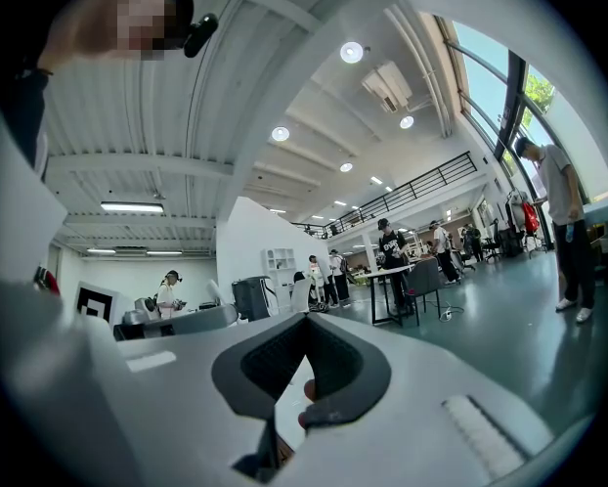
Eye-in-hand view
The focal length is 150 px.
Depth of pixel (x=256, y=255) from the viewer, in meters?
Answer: 3.79 meters
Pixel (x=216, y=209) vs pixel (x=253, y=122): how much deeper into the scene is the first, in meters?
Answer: 1.66 meters
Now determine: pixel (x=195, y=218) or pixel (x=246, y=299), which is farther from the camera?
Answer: pixel (x=195, y=218)
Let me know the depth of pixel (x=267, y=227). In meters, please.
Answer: 4.33 meters
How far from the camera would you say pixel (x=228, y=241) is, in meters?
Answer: 3.00 meters
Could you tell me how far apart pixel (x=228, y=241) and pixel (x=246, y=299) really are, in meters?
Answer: 1.33 meters
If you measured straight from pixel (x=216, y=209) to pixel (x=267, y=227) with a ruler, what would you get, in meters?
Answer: 1.72 meters
